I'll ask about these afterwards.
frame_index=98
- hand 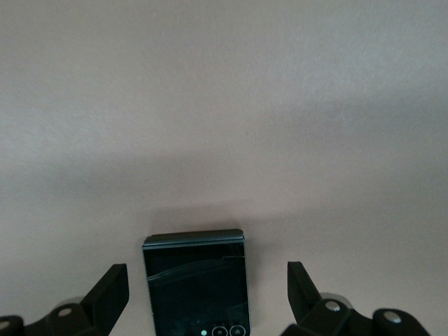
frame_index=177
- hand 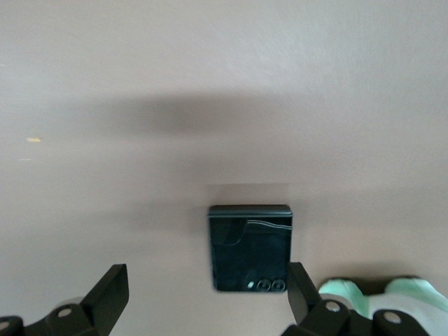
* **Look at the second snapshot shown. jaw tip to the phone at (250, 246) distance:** 7.6 cm
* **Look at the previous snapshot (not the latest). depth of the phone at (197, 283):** 18.1 cm
